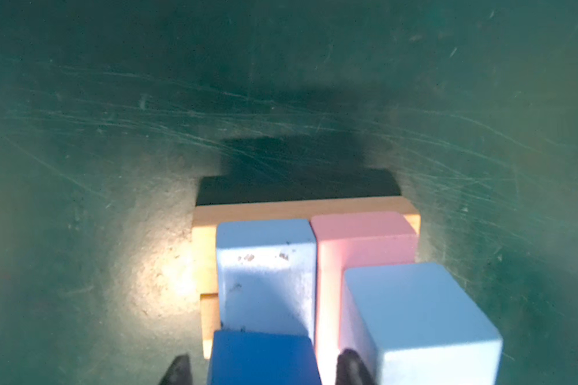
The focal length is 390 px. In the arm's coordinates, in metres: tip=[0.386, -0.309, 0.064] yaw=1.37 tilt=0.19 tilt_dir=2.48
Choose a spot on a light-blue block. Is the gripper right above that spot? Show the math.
Light-blue block: pixel (267, 249)
Where the gripper would land: (252, 309)
Gap right in the image ≈ 0.004 m
Gap up in the image ≈ 0.018 m
Image right, in the arm's axes = (cos(yaw), sin(yaw)) = (cos(1.37), sin(1.37)) = (0.199, 0.980)
Image up, in the arm's axes = (-sin(yaw), cos(yaw)) = (-0.980, 0.199)
Move = gap right × image right + gap up × image up = 0.004 × (0.199, 0.980) + 0.018 × (-0.980, 0.199) = (-0.017, 0.008) m
New position = tip + move = (0.386, -0.309) + (-0.017, 0.008) = (0.369, -0.301) m
Length of the move = √((-0.017)² + 0.008²) = 0.019 m
Lined up (within 0.02 m)? 0.019 < 0.02, so yes
